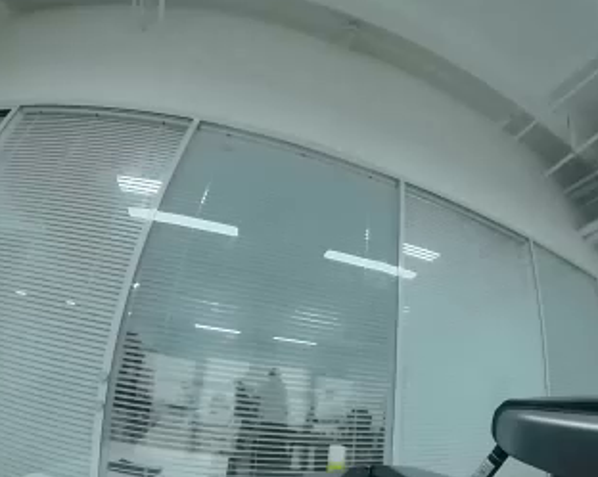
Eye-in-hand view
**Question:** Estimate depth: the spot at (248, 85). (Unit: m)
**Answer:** 1.627 m

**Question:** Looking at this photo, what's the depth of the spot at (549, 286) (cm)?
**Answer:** 157.2 cm

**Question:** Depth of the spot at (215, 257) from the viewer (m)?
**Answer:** 1.127 m

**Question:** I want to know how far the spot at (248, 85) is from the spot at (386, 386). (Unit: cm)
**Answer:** 167.5 cm

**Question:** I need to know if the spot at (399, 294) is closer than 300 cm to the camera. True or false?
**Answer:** True

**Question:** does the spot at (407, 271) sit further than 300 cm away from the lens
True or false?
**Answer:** False

